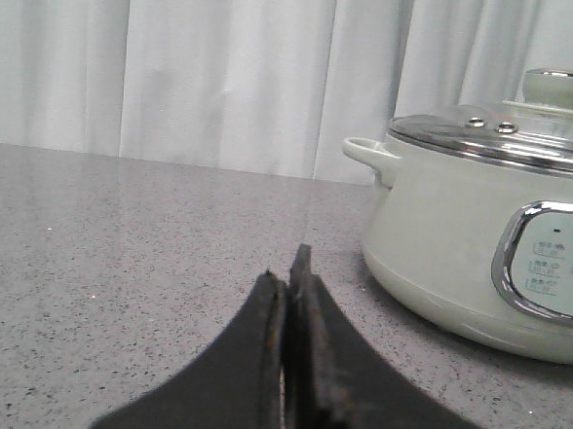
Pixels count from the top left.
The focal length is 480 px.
Can you tell how far the point at column 565, row 314 is from the camera in inches? Leave out the unit.
=> 11.1
Given 28 inches, is the point at column 462, row 322 nearer the camera than that?
=> Yes
Is a pale knob in the frame?
=> Yes
